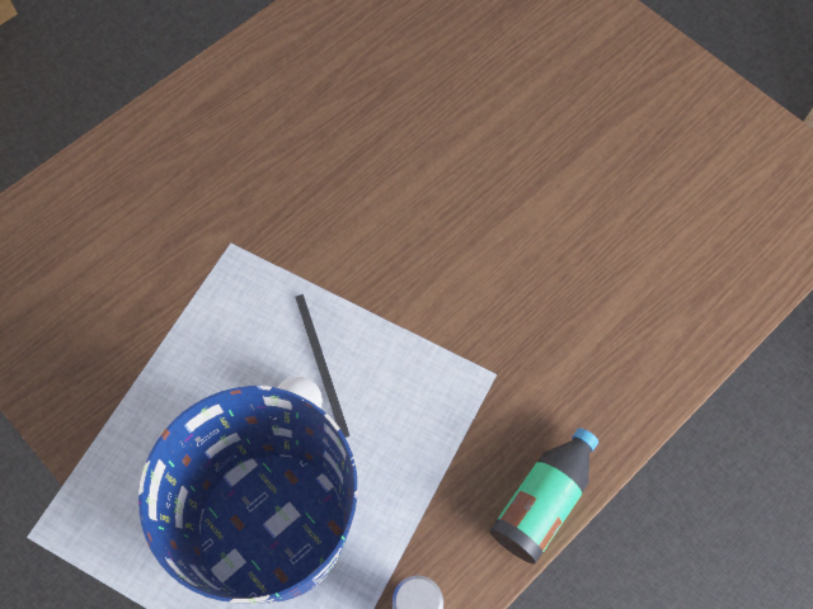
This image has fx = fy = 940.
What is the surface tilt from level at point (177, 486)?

Roughly 83°.

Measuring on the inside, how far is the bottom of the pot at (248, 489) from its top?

Roughly 7.5 inches.

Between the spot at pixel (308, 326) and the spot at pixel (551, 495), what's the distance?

Roughly 15.2 inches.

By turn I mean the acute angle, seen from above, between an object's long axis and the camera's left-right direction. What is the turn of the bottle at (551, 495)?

Roughly 54°.

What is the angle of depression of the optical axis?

Roughly 66°.

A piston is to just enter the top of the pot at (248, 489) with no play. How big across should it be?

Roughly 8.5 inches.

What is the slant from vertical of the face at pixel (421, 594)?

Roughly 90°.

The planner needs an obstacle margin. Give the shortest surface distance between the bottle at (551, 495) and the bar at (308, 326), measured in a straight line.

Roughly 8.3 inches.

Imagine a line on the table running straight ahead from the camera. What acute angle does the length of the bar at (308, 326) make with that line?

Roughly 20°.

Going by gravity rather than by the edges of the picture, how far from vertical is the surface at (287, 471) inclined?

Roughly 90°.

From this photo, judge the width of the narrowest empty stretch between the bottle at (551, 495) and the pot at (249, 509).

Roughly 6.5 inches.

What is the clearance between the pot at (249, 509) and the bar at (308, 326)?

Roughly 1.8 inches.

